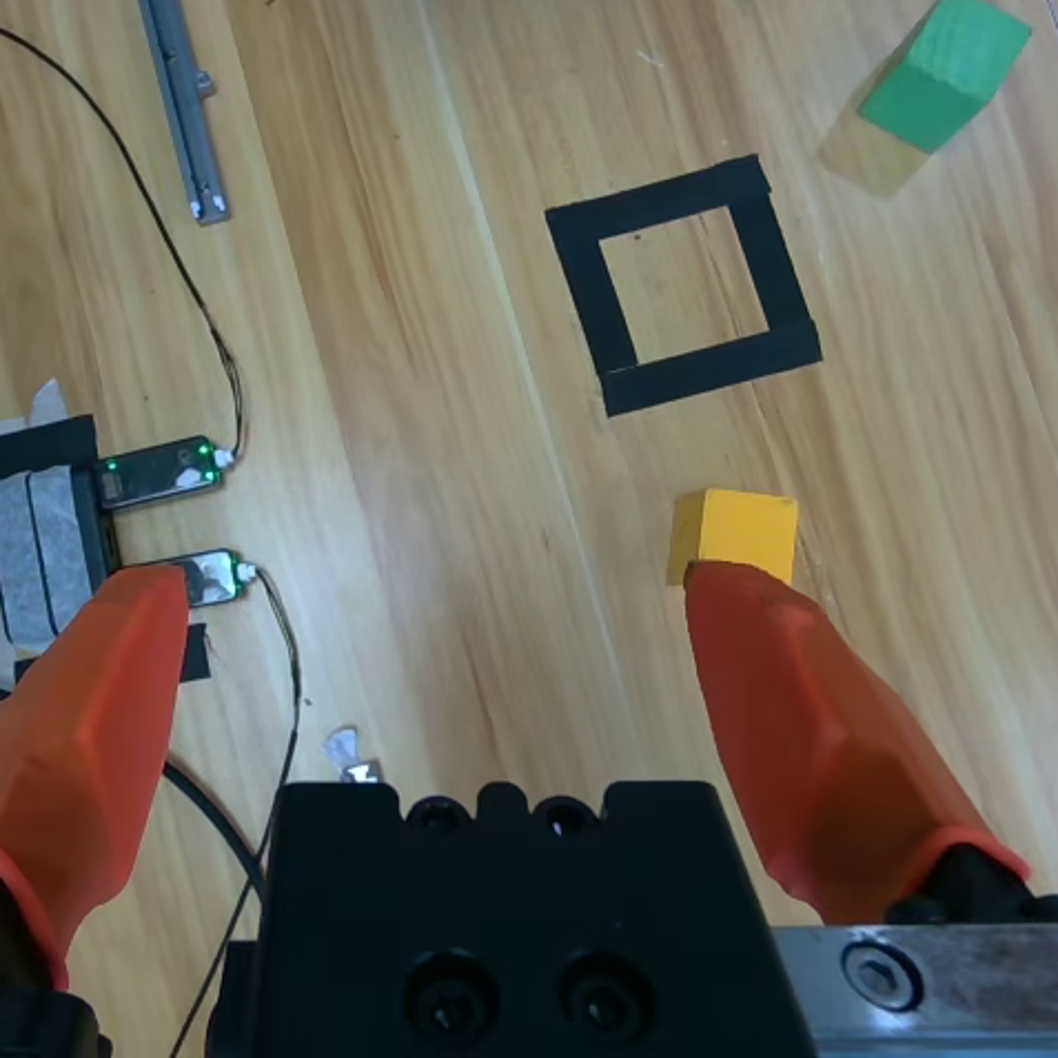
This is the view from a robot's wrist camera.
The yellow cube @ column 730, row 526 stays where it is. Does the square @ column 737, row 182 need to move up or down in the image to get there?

down

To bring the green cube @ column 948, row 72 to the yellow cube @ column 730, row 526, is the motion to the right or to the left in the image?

left

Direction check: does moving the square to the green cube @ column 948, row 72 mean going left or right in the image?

right

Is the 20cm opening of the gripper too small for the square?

nope

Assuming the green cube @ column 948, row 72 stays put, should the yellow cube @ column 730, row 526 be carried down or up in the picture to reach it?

up

